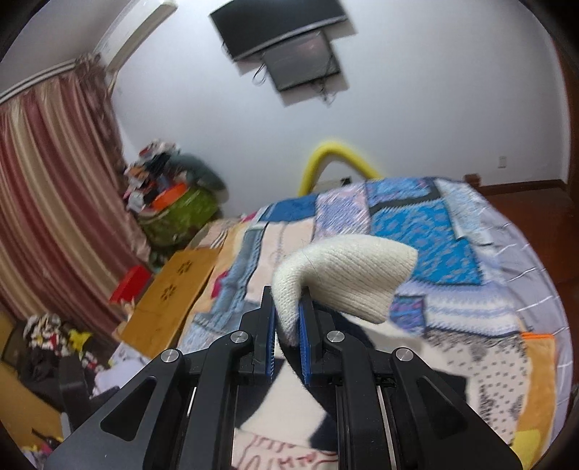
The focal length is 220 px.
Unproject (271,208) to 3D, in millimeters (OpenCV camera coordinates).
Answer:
(-40, -121, 853)

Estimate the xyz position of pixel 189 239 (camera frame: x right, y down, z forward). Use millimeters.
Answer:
(-688, -4, 1568)

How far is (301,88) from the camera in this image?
3.702ft

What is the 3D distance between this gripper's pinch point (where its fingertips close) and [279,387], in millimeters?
224

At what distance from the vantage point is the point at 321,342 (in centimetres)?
7.8

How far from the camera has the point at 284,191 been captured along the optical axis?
1642 mm

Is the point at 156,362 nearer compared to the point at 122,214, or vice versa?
the point at 156,362

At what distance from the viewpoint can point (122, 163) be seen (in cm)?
160.9

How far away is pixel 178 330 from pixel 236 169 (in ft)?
4.285

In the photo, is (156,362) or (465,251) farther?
(465,251)

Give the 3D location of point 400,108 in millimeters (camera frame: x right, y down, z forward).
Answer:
(698, -776, 1019)

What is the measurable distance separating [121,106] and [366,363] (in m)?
2.515

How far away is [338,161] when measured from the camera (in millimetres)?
1366

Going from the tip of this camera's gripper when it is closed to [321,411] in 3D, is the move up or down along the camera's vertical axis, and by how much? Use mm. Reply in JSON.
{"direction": "down", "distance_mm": 182}

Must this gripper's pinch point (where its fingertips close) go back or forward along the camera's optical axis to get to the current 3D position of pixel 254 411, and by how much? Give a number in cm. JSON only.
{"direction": "forward", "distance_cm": 12.2}

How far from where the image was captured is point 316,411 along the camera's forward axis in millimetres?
222

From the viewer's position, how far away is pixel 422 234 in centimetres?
46.2

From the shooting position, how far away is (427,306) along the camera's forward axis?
30.1cm

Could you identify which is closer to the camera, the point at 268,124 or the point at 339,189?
the point at 339,189

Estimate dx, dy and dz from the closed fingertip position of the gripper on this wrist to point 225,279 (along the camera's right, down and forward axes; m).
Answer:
(-0.172, 0.081, 0.523)

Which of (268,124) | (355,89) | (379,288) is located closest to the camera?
(379,288)

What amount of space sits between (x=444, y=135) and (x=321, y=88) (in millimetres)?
823

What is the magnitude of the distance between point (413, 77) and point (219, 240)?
4.620 ft

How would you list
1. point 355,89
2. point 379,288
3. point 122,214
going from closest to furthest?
point 379,288, point 355,89, point 122,214

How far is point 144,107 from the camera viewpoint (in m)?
1.439

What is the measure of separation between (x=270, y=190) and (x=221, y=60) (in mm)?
1046

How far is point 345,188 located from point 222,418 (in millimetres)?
724
